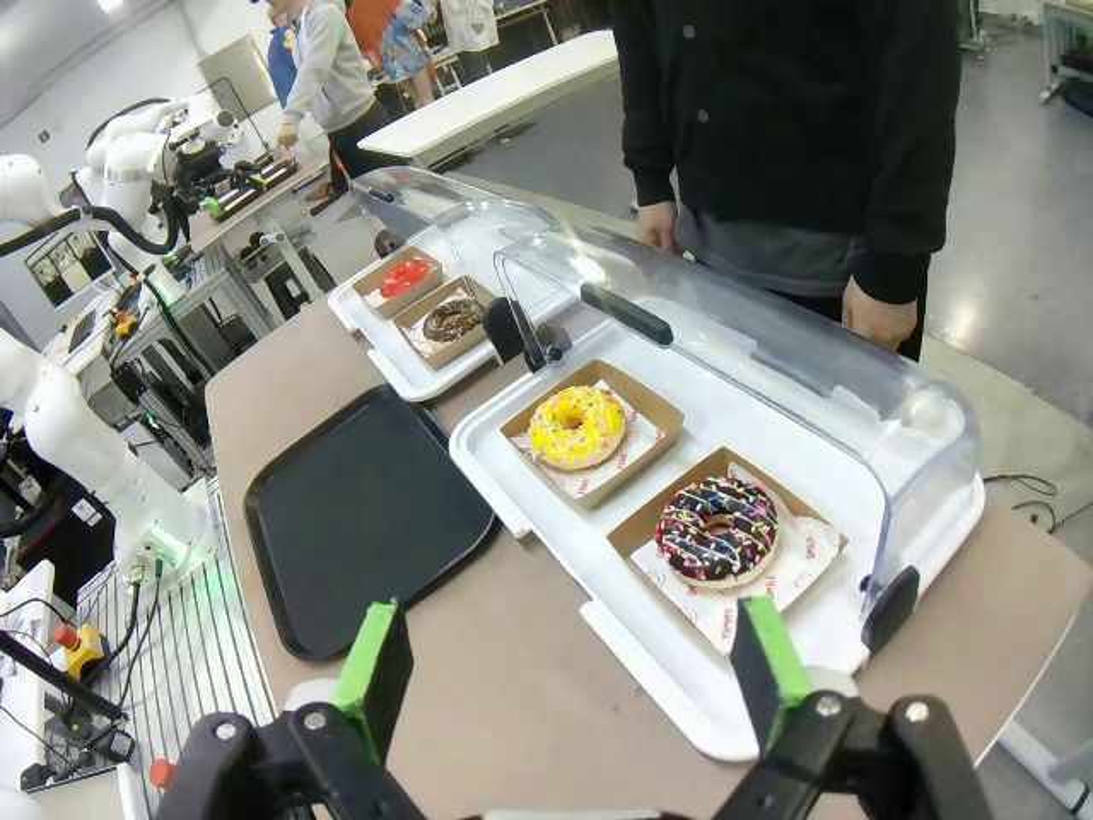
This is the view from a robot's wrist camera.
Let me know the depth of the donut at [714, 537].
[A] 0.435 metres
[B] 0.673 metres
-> A
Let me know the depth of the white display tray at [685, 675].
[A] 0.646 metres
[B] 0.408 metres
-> B
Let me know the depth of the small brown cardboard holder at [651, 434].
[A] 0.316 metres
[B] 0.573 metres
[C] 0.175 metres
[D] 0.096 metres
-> B
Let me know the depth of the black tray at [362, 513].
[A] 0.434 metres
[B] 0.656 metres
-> B
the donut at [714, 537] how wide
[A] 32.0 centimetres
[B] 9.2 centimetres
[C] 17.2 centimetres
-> B
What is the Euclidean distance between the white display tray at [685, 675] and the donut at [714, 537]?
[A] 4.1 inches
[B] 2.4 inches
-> A
